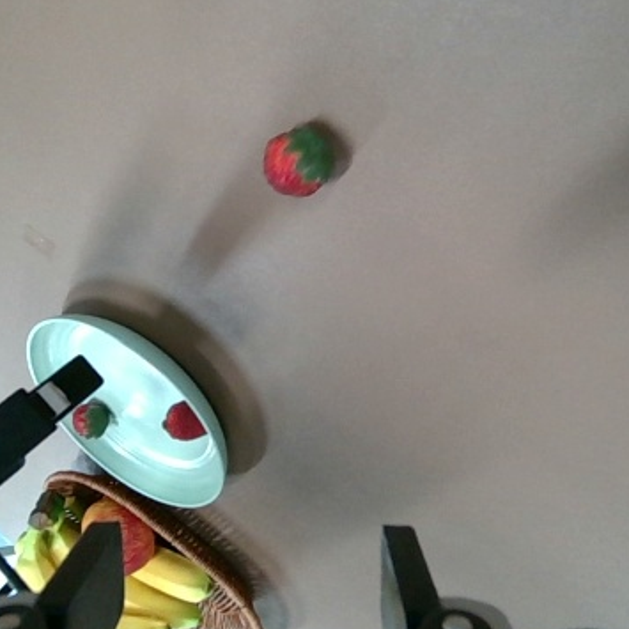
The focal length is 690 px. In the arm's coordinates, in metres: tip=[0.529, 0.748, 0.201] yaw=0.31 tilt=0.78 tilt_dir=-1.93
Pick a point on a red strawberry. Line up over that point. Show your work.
Red strawberry: pixel (298, 155)
Where the gripper would land: (510, 191)
Error right in the picture ≈ -0.092 m
Error up in the picture ≈ 0.004 m
Picture right, in the arm's axes = (cos(yaw), sin(yaw)) = (cos(0.31), sin(0.31)) = (0.952, 0.305)
Picture up, in the arm's axes = (-sin(yaw), cos(yaw)) = (-0.305, 0.952)
Move = error right × picture right + error up × picture up = -0.092 × (0.952, 0.305) + 0.004 × (-0.305, 0.952) = (-0.089, -0.024) m
Goal = tip + move = (0.529, 0.748) + (-0.089, -0.024) = (0.440, 0.724) m
Length of the move = √((-0.089)² + (-0.024)²) = 0.092 m
Lined up before the move (within 0.02 m)? 0.092 ≥ 0.02, so no
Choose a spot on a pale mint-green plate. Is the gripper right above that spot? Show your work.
Pale mint-green plate: pixel (163, 468)
Where the gripper would land: (510, 191)
Error right in the picture ≈ -0.230 m
Error up in the picture ≈ -0.328 m
Picture right, in the arm's axes = (cos(yaw), sin(yaw)) = (cos(0.31), sin(0.31)) = (0.952, 0.305)
Picture up, in the arm's axes = (-sin(yaw), cos(yaw)) = (-0.305, 0.952)
Move = error right × picture right + error up × picture up = -0.230 × (0.952, 0.305) + (-0.328) × (-0.305, 0.952) = (-0.119, -0.382) m
Goal = tip + move = (0.529, 0.748) + (-0.119, -0.382) = (0.410, 0.366) m
Length of the move = √((-0.119)² + (-0.382)²) = 0.400 m
Lined up (within 0.02 m)? 0.400 ≥ 0.02, so no
